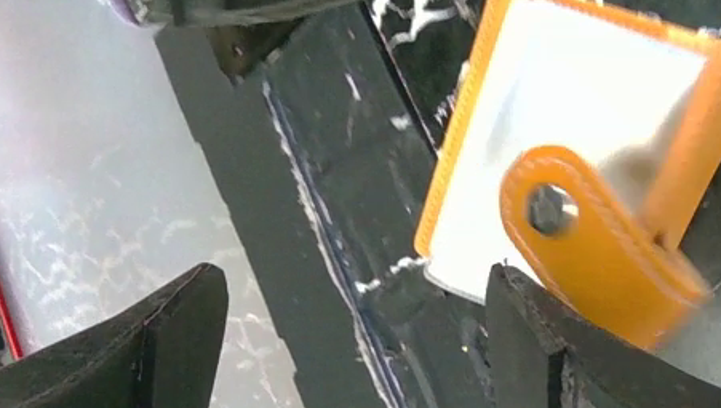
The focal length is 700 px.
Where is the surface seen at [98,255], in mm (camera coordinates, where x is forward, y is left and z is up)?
(437, 162, -32)

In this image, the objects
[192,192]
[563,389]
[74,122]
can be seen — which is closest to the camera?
[563,389]

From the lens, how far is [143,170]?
1.282 feet

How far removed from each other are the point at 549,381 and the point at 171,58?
1.017 feet

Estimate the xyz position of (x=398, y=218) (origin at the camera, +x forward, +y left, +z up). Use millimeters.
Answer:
(276, -16, -6)

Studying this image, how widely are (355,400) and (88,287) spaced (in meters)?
0.230

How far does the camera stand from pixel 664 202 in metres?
0.193

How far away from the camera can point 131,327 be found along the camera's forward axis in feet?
0.342

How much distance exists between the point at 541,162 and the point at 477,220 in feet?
0.161

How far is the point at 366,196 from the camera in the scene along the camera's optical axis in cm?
28.6

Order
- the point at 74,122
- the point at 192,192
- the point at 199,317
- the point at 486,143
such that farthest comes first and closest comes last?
the point at 74,122
the point at 192,192
the point at 486,143
the point at 199,317

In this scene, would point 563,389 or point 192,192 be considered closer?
point 563,389

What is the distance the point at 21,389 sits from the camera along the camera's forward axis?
8.1cm

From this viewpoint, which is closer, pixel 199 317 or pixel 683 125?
pixel 199 317

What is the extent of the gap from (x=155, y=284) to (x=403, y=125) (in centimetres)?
20.0

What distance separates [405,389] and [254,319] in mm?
91

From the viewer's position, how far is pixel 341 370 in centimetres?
30.6

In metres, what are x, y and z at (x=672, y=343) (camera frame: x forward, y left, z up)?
(0.209, -0.096, -0.043)

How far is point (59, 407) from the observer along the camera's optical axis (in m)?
0.075

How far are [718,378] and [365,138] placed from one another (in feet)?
0.505

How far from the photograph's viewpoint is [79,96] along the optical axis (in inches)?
16.81

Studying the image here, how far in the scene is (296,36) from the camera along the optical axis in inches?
11.86

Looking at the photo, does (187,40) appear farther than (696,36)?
Yes
